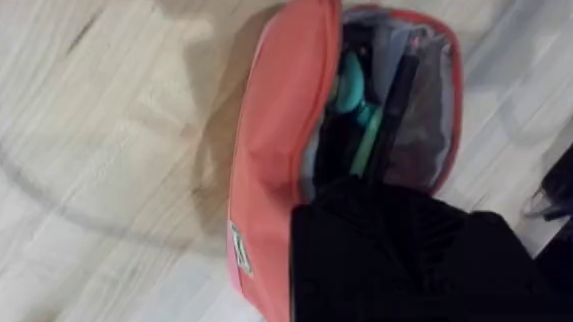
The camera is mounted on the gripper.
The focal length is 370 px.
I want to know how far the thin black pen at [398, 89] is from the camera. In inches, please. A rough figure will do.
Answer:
It's about 9 inches away.
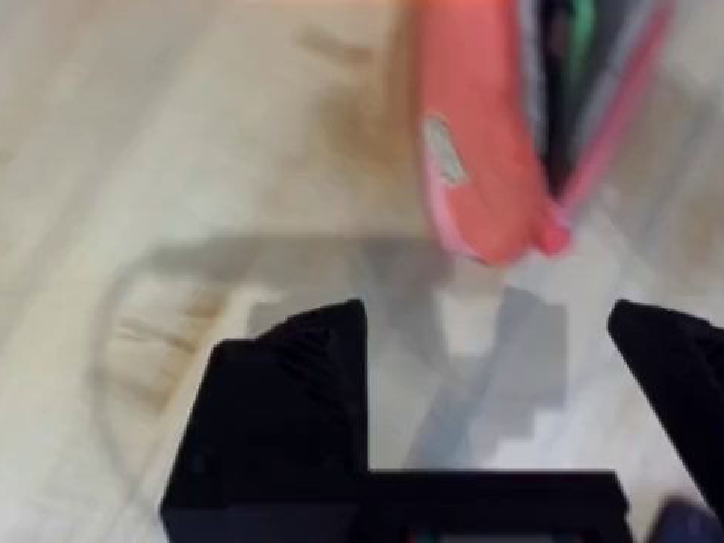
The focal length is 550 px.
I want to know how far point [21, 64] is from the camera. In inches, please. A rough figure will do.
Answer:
It's about 12 inches away.
